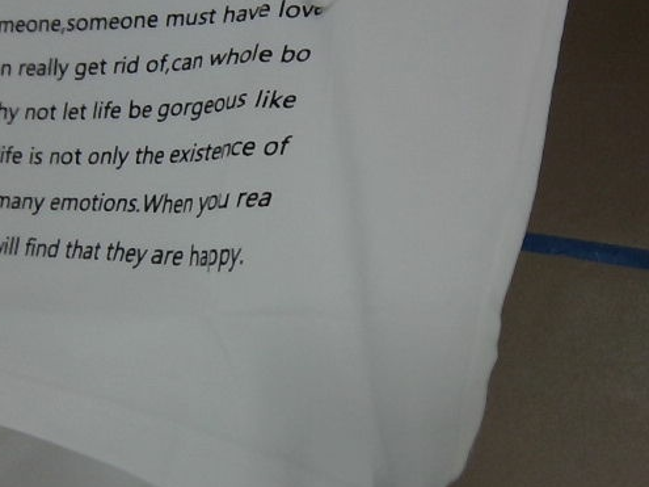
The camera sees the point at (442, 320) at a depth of 0.18 metres.
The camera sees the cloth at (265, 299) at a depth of 0.20 metres.
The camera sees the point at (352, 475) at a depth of 0.18 metres.
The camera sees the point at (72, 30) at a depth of 0.22 metres.
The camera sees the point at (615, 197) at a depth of 0.28 metres.
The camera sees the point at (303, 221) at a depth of 0.20 metres.
